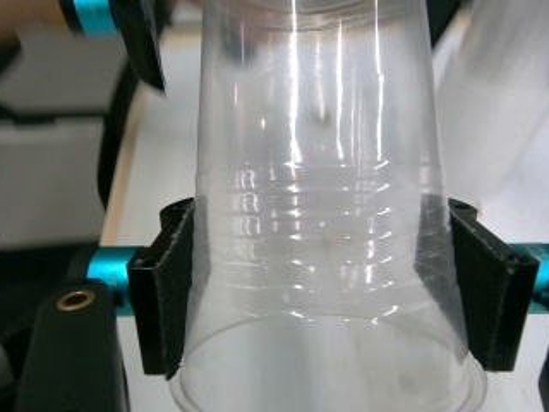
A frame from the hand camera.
Query: What's the depth of the spot at column 88, row 227 in this frame?
Result: 44.2 inches
Query: Need the closer of the spot at column 486, row 215 and the spot at column 246, row 242 to the camera.
Result: the spot at column 246, row 242
Query: What's the distance between the spot at column 88, row 227 and the spot at column 486, row 215?
Result: 43.9 inches
Query: How much farther away does the spot at column 503, row 225 sit than the spot at column 306, row 88?
Result: 7.0 inches
